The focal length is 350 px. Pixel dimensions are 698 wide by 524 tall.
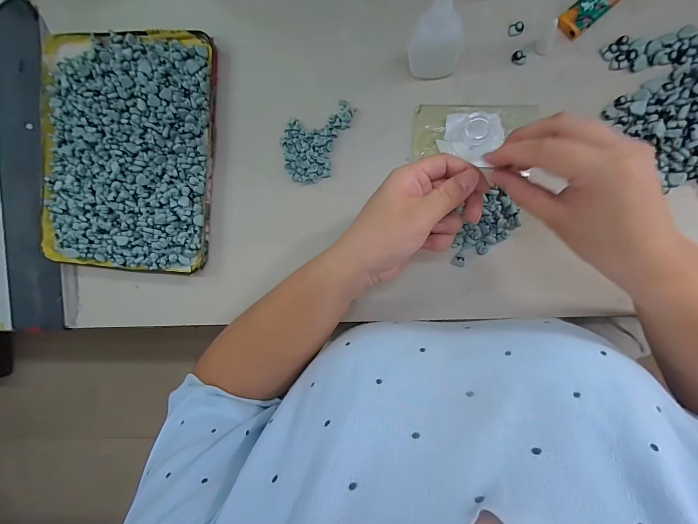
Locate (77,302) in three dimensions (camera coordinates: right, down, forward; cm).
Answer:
(-31.9, 4.7, 40.5)

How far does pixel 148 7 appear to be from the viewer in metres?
0.365

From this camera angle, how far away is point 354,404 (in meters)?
0.237

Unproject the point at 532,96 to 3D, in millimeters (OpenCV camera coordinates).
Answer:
(166, -150, 313)

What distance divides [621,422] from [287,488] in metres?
0.196

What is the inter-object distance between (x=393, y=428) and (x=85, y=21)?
1.663 feet

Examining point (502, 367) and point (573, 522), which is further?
point (502, 367)

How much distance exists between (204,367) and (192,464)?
9.9cm

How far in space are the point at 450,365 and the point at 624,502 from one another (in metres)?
0.111

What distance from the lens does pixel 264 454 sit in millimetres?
231

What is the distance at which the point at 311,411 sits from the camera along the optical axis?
246mm

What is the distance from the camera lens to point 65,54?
0.379 m

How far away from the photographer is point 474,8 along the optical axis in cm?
31.7

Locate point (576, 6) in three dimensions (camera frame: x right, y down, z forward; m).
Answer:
(0.196, -0.219, 0.296)

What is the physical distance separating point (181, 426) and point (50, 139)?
0.349m

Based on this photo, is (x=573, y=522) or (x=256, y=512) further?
(x=256, y=512)

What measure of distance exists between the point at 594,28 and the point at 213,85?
35.9cm

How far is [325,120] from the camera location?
0.342 metres

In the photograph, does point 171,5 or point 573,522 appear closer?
point 573,522

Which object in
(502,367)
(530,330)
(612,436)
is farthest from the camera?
(530,330)

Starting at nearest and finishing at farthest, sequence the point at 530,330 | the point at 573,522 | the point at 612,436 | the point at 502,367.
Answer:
the point at 573,522 → the point at 612,436 → the point at 502,367 → the point at 530,330

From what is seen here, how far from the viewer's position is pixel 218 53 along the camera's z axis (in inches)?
13.97

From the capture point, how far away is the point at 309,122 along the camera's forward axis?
0.344m
